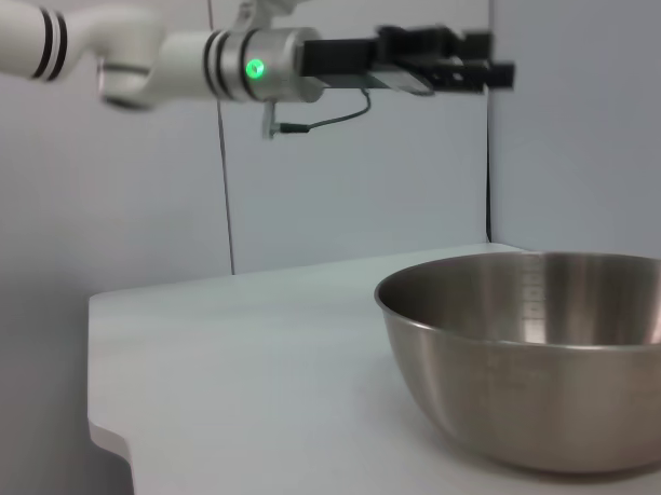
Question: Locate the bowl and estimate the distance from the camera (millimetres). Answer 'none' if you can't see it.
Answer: (548, 368), 367 millimeters

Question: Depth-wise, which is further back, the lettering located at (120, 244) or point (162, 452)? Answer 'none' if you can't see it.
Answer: none

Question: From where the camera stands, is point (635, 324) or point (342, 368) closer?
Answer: point (635, 324)

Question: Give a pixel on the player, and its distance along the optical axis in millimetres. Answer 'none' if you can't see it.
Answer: none

